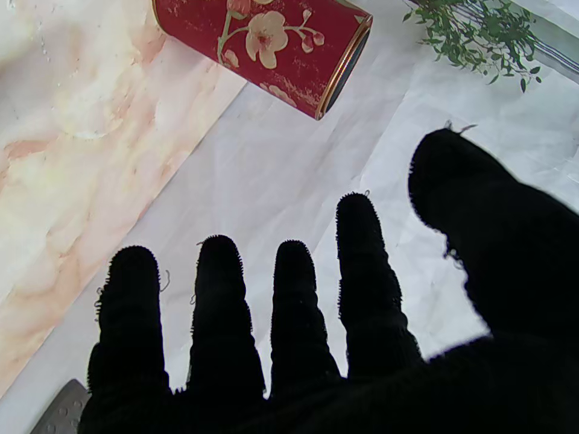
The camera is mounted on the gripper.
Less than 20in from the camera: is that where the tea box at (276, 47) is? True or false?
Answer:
True
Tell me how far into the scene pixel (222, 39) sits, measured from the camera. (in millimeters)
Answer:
~271mm
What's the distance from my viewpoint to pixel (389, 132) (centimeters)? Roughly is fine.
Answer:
~59cm
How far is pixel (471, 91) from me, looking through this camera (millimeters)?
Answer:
~637mm
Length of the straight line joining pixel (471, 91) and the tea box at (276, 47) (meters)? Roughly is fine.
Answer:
~0.53m
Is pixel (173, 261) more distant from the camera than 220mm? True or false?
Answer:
True
